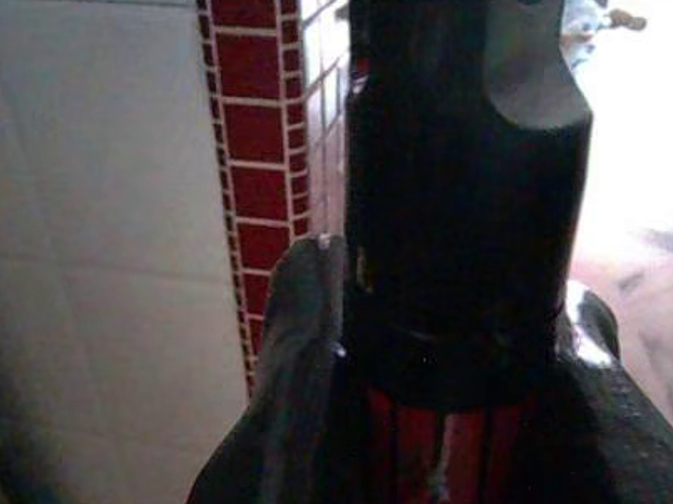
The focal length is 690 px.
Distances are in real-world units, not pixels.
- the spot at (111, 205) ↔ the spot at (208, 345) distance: 16.0 cm
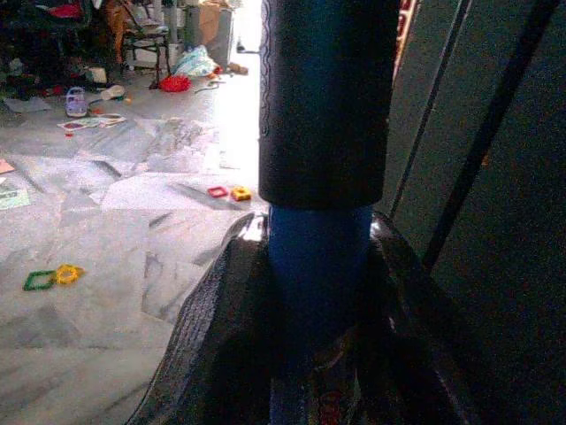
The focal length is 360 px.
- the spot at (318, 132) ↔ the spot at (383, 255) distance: 2.6 cm
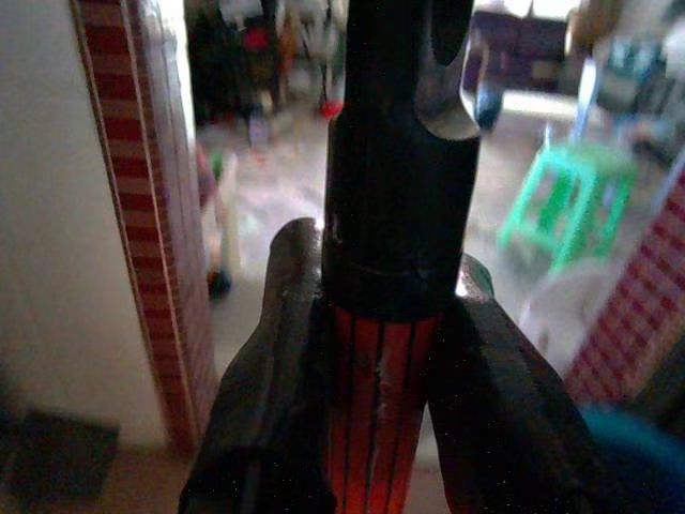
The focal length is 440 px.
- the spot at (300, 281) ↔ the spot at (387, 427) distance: 3.3 cm
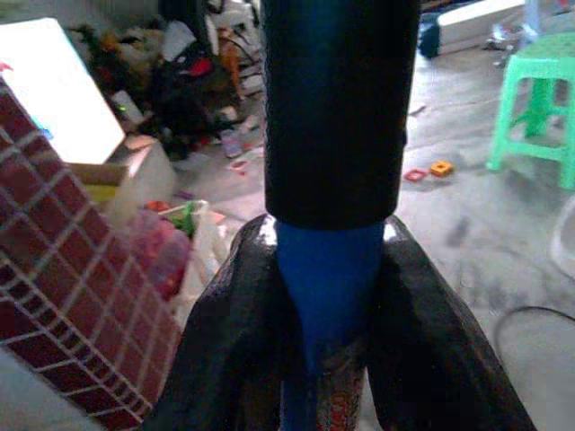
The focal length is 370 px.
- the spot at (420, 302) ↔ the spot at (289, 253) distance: 2.3 cm
